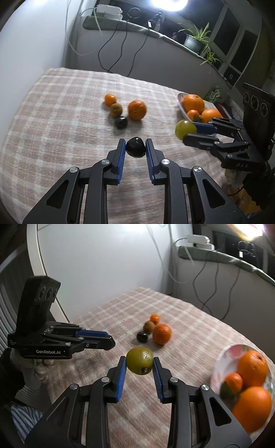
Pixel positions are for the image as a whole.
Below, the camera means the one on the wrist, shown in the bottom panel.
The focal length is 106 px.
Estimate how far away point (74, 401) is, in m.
0.050
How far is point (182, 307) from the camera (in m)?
0.295
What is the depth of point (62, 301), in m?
0.295
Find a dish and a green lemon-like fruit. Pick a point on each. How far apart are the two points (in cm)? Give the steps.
Dish: at (217, 367), depth ≈ 12.0 cm
Green lemon-like fruit: at (139, 360), depth ≈ 10.8 cm
Offset in the image plane ≈ 11.9 cm
Depth offset = 12.0 − 10.8 = 1.2 cm
Straight-line distance = √(offset in the image plane² + depth offset²) = √(11.9² + 1.2²) = 12.0 cm
